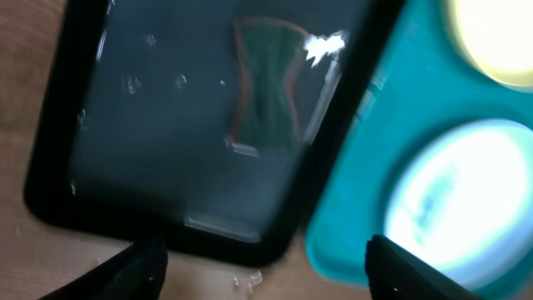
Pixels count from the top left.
Looking at the picture, is the light blue plate seen at (430, 94) to the right or to the left of the fingertips?
Answer: Right
The black tray seen at (127, 208) is the target. Which way does the light blue plate seen at (430, 94) have to move in the image to reach it, right or left?
Answer: Left
The black tray seen at (127, 208) is the goal: which vertical direction on screen gets the light blue plate seen at (430, 94) there?
Answer: Down
